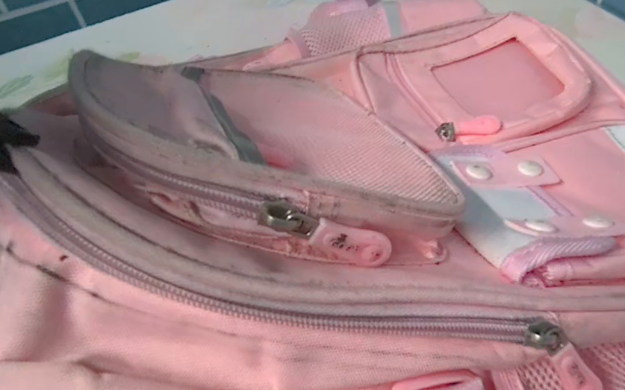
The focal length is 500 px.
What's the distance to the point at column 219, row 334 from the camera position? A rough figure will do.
16 cm
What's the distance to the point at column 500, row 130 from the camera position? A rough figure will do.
33 cm
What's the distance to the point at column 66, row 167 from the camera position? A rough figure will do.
17 cm
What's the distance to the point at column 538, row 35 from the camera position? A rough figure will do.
38 cm
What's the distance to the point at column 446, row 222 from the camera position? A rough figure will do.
19 cm
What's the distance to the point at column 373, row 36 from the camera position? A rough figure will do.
42 cm
